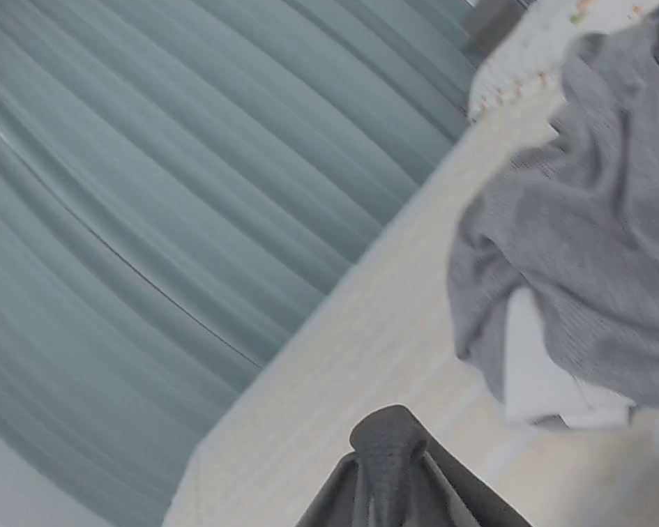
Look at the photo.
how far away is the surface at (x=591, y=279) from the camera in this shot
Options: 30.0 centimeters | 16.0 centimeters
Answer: 16.0 centimeters
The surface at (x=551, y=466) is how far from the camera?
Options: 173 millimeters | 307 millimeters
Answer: 173 millimeters
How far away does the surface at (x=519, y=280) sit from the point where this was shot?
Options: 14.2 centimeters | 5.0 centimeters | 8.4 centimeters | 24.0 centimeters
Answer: 24.0 centimeters
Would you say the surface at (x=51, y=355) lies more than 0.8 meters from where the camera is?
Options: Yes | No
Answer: Yes
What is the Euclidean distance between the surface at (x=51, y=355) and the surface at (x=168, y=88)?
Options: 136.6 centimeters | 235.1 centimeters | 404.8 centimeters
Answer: 136.6 centimeters
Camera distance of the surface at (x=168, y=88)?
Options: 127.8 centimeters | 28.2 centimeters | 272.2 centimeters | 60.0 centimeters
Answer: 127.8 centimeters
